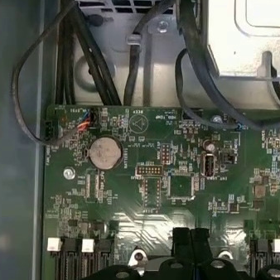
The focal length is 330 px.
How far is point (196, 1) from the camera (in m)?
0.151
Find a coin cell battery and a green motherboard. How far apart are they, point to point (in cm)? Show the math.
Coin cell battery: at (105, 151), depth ≈ 20.6 cm
Green motherboard: at (182, 161), depth ≈ 21.3 cm
Difference across the image ≈ 4.9 cm
Depth difference = 21.3 - 20.6 = 0.7 cm
Distance = √(difference across the image² + depth difference²) = √(4.9² + 0.7²) = 4.9 cm
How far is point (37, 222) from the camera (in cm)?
20.5
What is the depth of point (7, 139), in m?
0.168
